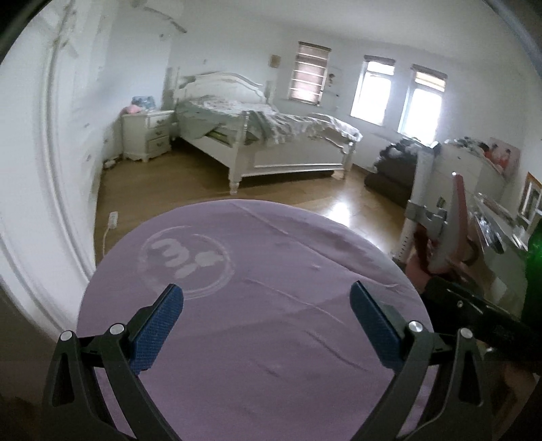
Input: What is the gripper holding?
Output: Nothing
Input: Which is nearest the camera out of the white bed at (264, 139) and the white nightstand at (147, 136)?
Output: the white bed
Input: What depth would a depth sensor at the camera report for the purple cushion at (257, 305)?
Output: roughly 26.8 centimetres
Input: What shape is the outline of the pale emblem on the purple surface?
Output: Round
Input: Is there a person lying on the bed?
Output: No
